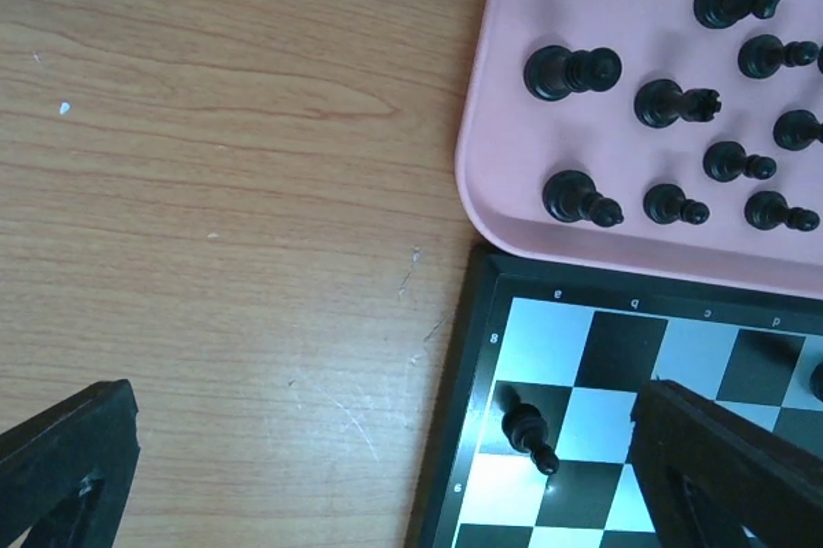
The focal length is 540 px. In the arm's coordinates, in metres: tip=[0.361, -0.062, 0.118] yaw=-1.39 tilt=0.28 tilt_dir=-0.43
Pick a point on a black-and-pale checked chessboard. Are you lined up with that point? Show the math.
Black-and-pale checked chessboard: pixel (573, 335)
Going straight down, the gripper lands at: (338, 257)
Offset right in the image ≈ 0.085 m
Offset up in the image ≈ -0.029 m
Image right, in the arm's axes = (cos(yaw), sin(yaw)) = (cos(-1.39), sin(-1.39)) = (0.180, -0.984)
Image up, in the arm's axes = (-sin(yaw), cos(yaw)) = (0.984, 0.180)
Move = offset right × image right + offset up × image up = 0.085 × (0.180, -0.984) + (-0.029) × (0.984, 0.180) = (-0.013, -0.089) m
Goal = tip + move = (0.361, -0.062) + (-0.013, -0.089) = (0.348, -0.151) m
Distance to move = √((-0.013)² + (-0.089)²) = 0.090 m
Lined up (within 0.02 m)? 0.090 ≥ 0.02, so no
